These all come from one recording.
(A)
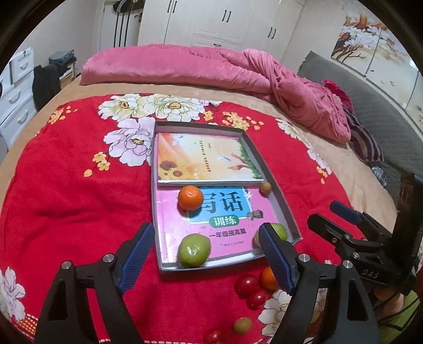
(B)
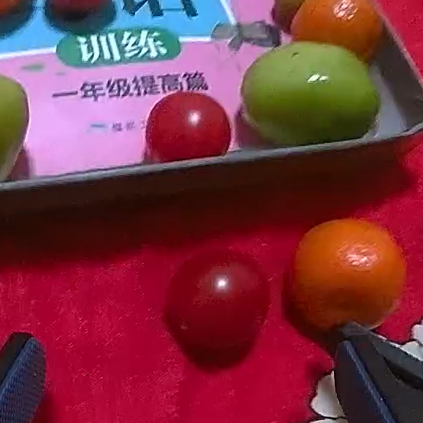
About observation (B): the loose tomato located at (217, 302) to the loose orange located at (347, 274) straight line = 1.7 inches
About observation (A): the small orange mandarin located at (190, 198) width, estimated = 1.5 inches
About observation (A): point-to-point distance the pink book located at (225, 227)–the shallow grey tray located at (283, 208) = 4.8 inches
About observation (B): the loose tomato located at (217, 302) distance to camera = 5.6 inches
